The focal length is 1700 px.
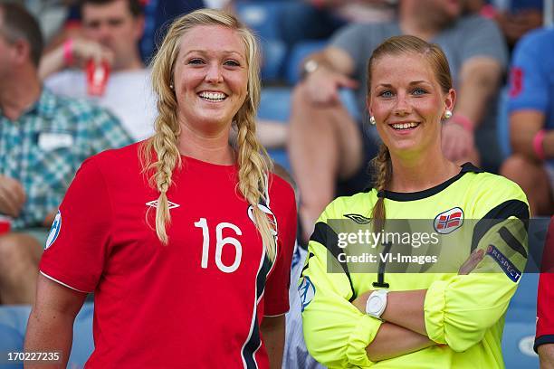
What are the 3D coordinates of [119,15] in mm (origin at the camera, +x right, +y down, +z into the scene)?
(-860, -919, 9281)

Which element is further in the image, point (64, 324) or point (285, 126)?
point (285, 126)

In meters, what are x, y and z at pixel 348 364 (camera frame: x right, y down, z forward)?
(0.17, 0.43, 4.03)

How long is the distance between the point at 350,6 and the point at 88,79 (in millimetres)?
1546

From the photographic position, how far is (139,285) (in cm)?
383

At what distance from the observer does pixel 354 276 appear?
411cm

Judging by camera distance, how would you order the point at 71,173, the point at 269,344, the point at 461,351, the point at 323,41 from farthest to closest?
1. the point at 323,41
2. the point at 71,173
3. the point at 269,344
4. the point at 461,351

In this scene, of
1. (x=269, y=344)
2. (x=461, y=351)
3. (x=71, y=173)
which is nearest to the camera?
(x=461, y=351)

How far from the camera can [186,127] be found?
422cm

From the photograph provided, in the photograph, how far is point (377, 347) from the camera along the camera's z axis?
3.92m

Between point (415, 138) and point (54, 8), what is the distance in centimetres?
593

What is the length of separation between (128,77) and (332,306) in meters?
5.33

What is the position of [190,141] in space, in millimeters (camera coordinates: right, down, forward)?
(-213, -106, 4195)

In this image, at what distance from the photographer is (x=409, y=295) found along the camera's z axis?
389cm

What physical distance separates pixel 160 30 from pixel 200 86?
3.14 ft

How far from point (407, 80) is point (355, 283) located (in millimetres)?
516

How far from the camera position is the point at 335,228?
4.25 meters

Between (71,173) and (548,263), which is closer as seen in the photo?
(548,263)

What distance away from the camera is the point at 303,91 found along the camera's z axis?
8.51 meters

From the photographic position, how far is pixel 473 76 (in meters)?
8.48

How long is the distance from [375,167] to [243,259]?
0.68 m

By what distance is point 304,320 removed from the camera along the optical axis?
13.5 ft

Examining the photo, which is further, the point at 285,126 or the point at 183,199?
the point at 285,126
